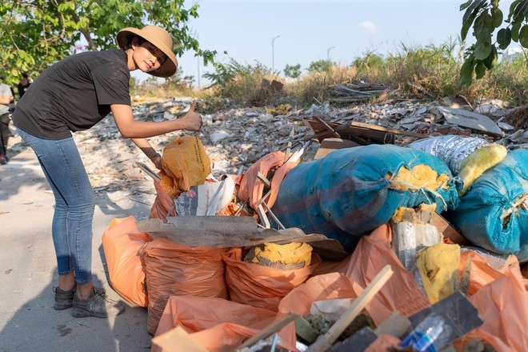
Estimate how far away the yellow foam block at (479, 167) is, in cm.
229.5
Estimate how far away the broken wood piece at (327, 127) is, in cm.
399.4
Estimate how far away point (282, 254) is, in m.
2.209
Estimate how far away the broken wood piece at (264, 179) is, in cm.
263.7
